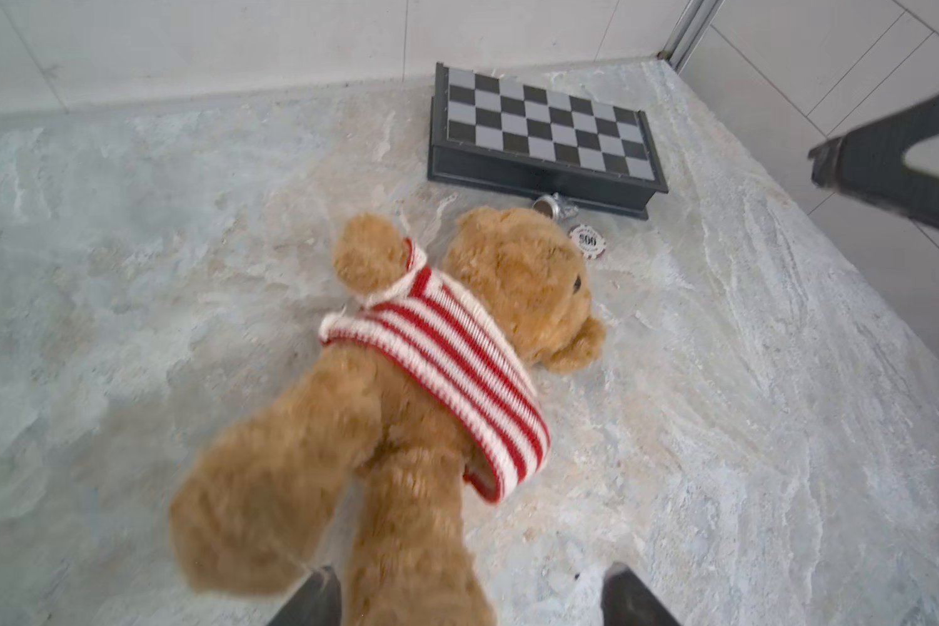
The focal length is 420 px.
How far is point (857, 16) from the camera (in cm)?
50.0
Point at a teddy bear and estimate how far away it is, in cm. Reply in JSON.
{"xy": [413, 411], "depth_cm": 22.3}
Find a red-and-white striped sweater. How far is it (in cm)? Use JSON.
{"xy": [426, 320], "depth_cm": 24.0}
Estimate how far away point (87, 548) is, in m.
0.236
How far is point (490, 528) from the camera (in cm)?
28.9
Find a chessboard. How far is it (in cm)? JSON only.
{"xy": [530, 141], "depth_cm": 42.5}
